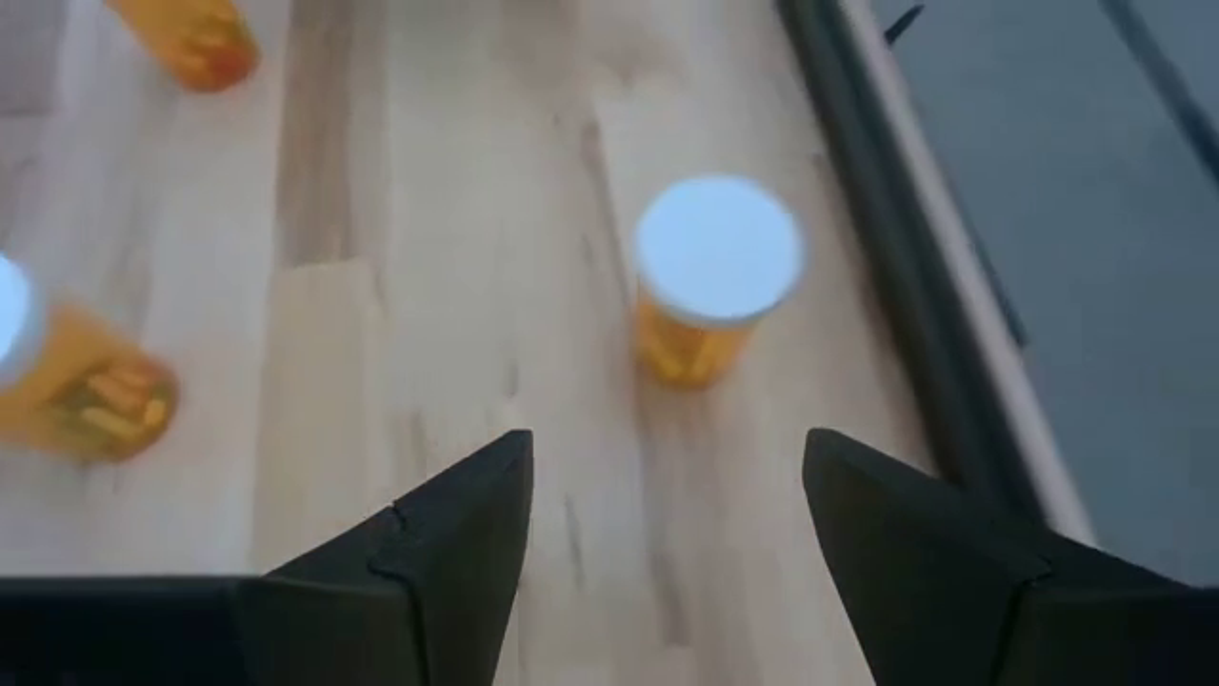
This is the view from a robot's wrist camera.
Which direction, right or left as seen in the image, should the white cap at (717, 235) be nudged to get it farther from the bottle at (86, 387)? Answer in JSON. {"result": "right"}
To put the bottle at (86, 387) on the opposite side of the white cap at (717, 235) in the camera's view, should it be moved right or left? Answer in JSON. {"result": "right"}
